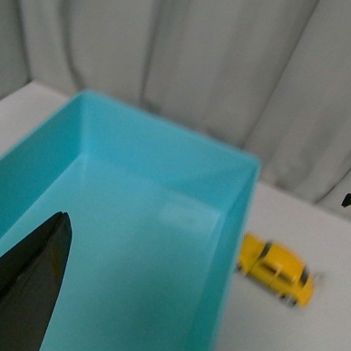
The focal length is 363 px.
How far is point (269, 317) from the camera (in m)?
0.39
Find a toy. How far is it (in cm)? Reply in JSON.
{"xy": [277, 269], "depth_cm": 39.9}
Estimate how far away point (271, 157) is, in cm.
51.4
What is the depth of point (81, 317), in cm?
34.4
